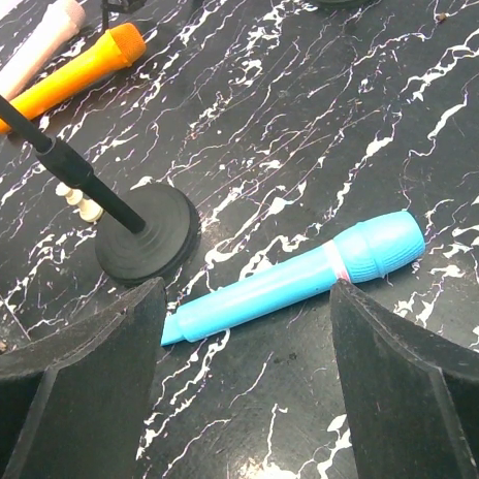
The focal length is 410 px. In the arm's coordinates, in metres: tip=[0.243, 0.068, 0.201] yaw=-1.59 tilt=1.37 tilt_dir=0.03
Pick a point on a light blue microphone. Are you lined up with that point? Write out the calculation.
Light blue microphone: pixel (379, 246)
Spot straight below the gripper: (314, 375)
Error right in the image ≈ 0.059 m
Error up in the image ≈ 0.080 m
Image right, in the arm's axes = (cos(yaw), sin(yaw)) = (cos(-1.59), sin(-1.59)) = (-0.019, -1.000)
Image up, in the arm's axes = (-sin(yaw), cos(yaw)) = (1.000, -0.019)
Move = error right × image right + error up × image up = 0.059 × (-0.019, -1.000) + 0.080 × (1.000, -0.019) = (0.079, -0.061) m
Goal = tip + move = (0.243, 0.068) + (0.079, -0.061) = (0.322, 0.007) m
Distance to move = √(0.079² + (-0.061)²) = 0.100 m
Lined up (within 0.02 m)? 0.100 ≥ 0.02, so no
